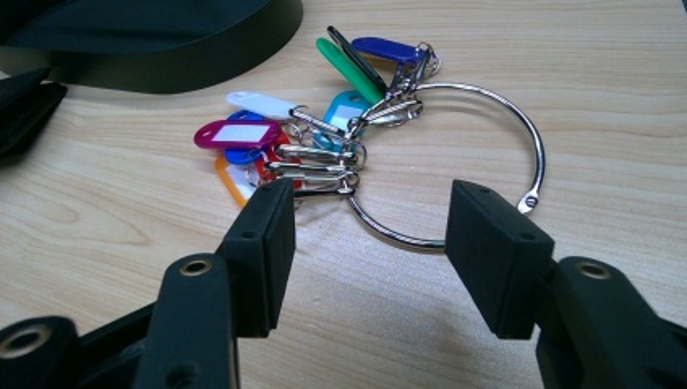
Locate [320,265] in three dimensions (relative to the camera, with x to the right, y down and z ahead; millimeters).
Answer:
(-9, 28, 138)

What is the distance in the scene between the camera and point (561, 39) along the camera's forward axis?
19.6 cm

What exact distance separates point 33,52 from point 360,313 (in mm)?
283

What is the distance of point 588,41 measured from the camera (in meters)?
0.191

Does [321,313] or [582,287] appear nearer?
[582,287]

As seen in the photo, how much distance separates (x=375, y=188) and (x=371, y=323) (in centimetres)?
5.8

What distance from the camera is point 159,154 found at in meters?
0.193

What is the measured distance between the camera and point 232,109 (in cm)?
20.6

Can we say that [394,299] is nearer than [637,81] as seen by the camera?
Yes

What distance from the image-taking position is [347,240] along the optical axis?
142mm

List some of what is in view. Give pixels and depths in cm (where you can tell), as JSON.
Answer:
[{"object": "metal key ring", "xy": [488, 162]}, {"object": "coloured key tags", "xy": [284, 141], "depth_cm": 16.6}]

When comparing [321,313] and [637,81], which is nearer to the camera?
[321,313]

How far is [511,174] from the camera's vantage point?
14.8 centimetres

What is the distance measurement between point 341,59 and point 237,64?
8.2cm

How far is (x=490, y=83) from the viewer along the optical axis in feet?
0.604

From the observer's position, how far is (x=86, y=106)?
23.6 centimetres

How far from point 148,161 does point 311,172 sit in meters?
0.101

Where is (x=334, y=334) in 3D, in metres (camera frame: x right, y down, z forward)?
(-0.003, 0.048, 0.121)
